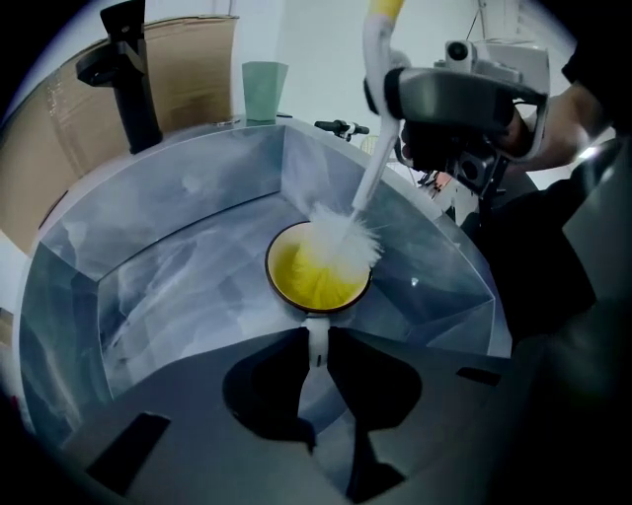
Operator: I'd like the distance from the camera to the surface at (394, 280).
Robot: 17.1 centimetres
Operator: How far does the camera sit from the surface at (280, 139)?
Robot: 20.5 centimetres
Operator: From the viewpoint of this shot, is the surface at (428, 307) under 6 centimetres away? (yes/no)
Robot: no
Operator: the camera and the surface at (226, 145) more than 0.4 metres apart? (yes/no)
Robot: no
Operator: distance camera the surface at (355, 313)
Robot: 17.8 centimetres
